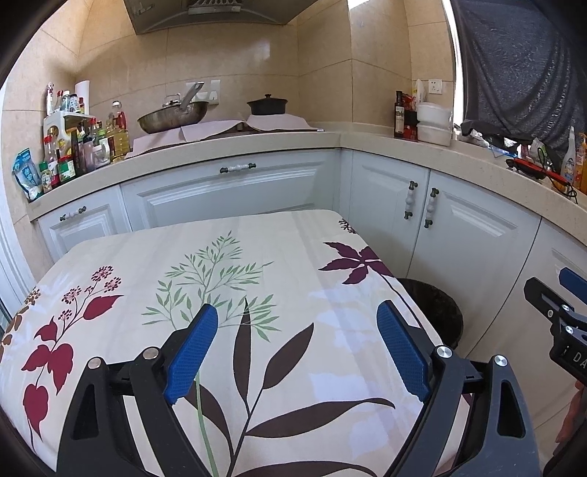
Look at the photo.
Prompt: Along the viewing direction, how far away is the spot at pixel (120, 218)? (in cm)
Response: 55.2 centimeters.

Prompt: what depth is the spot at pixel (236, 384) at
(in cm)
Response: 17.5 centimeters.

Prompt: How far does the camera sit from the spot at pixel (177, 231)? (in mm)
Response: 458 millimeters.

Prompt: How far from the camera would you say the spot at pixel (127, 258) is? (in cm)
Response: 36.0 centimeters.

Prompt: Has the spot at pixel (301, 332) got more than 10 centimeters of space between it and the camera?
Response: Yes.

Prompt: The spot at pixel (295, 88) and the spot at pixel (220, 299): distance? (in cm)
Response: 133.8 centimeters.

